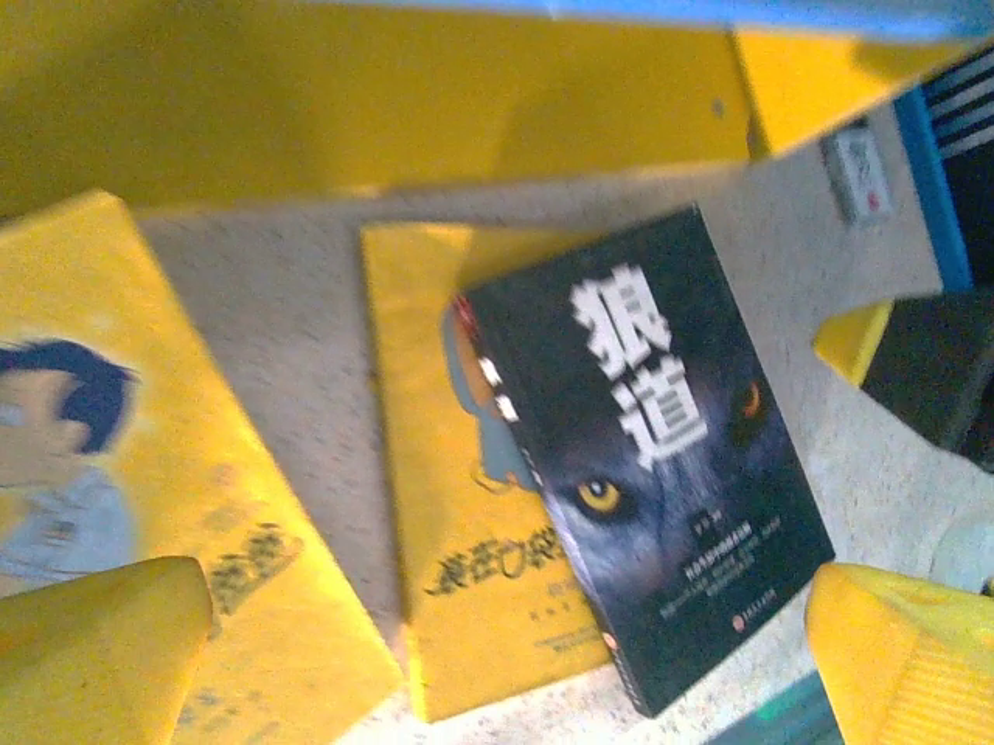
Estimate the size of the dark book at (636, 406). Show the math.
True size ~ 20.5 cm
Endpoints: (574, 251), (733, 649)
Apparent size = sqrt((733 - 574)**2 + (649 - 251)**2) = 429 px
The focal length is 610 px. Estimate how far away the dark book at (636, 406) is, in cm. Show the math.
Depth = focal length * true size / apparent size = 610 * 20.5 / 429 = 29.1 cm
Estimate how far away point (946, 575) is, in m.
0.413
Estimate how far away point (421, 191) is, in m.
0.286
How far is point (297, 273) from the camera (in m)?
0.258
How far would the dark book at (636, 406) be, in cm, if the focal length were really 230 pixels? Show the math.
Depth = focal length * true size / apparent size = 230 * 20.5 / 429 = 11.0 cm
